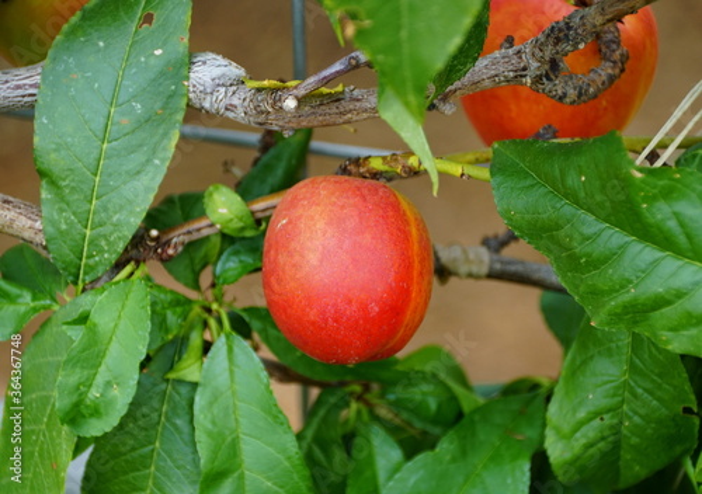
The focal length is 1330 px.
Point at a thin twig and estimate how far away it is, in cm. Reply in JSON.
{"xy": [490, 267], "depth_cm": 57.3}
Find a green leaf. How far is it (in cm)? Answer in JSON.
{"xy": [309, 362], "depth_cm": 48.5}
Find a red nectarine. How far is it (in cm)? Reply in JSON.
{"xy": [347, 268], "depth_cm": 41.9}
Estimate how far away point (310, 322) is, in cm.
42.6
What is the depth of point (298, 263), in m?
0.424
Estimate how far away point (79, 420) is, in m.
0.416
